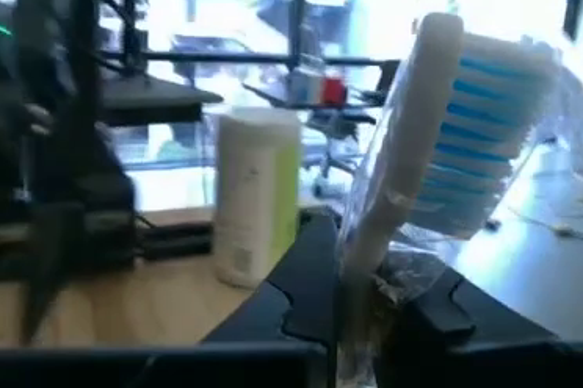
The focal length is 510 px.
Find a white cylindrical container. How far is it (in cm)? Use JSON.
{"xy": [257, 160], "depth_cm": 59.1}
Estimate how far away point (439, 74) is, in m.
0.07
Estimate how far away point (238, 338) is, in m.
0.06
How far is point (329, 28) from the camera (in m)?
4.05
